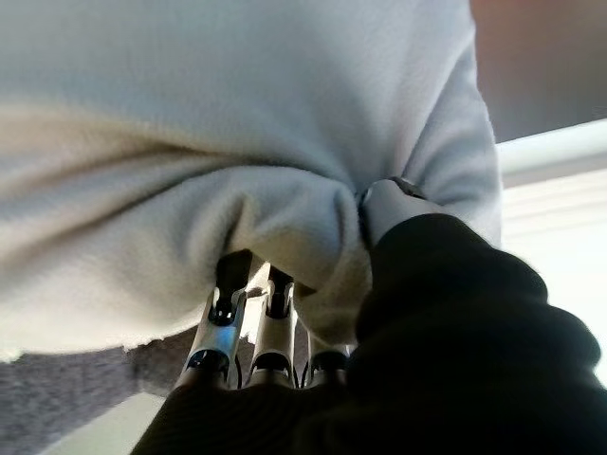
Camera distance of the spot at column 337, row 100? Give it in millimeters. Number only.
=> 89
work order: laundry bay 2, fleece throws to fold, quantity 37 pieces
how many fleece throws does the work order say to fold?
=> the work order says to fold 37 pieces.
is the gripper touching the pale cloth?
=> yes, its fingers are pinching the pale cloth.
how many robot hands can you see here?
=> just one
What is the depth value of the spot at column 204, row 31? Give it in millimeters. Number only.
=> 73
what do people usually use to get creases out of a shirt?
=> an iron
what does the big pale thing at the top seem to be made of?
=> soft, fleecy fabric
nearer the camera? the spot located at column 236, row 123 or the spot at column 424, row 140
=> spot located at column 236, row 123
